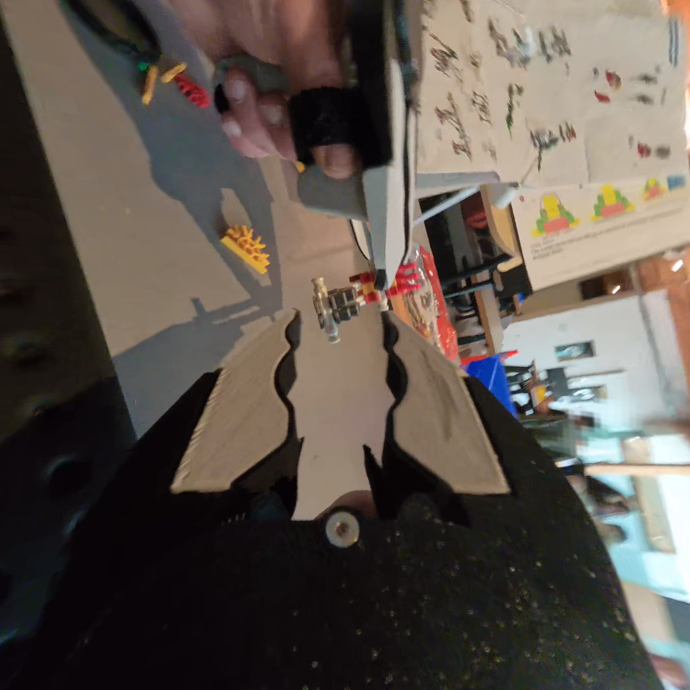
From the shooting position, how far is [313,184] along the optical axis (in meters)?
0.159

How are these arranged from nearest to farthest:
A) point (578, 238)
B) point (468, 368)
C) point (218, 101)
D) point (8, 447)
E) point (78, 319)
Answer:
point (8, 447) < point (78, 319) < point (218, 101) < point (578, 238) < point (468, 368)

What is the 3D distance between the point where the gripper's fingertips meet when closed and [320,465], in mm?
143

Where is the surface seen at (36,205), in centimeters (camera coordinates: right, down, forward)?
(-11.9, -5.4, 11.2)

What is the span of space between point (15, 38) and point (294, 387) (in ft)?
0.745

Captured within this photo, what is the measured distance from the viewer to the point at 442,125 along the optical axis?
24.7 cm

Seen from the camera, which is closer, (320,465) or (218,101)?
(218,101)

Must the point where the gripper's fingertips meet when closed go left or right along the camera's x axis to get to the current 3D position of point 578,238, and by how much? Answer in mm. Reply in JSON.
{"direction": "right", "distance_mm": 272}

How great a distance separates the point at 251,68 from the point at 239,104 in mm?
17

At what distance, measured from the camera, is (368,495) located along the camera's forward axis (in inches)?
10.75

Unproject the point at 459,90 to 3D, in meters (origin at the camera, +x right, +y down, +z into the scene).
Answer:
(0.100, -0.224, 0.255)

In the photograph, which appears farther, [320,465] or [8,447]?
[320,465]

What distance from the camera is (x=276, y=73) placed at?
0.152 meters

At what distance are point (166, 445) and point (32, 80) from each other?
18.7 cm

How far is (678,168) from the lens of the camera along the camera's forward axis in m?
0.365

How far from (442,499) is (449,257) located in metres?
1.548

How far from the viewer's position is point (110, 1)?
6.64 inches

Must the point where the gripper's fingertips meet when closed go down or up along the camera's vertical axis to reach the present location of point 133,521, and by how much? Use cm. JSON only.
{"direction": "down", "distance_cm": 4.9}

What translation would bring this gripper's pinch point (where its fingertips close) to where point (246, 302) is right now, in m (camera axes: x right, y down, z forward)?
(-0.072, -0.016, 0.057)

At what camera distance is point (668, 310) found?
4997mm

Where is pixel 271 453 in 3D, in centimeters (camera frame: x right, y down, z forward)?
(-1.8, 2.6, 6.9)

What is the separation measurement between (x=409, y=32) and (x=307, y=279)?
17.6cm

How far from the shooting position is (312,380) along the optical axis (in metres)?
0.251

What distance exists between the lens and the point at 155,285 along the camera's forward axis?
160mm

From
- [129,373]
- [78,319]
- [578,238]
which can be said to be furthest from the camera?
[578,238]

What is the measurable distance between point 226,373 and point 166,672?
6.7 centimetres

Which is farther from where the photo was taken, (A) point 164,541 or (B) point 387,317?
(B) point 387,317
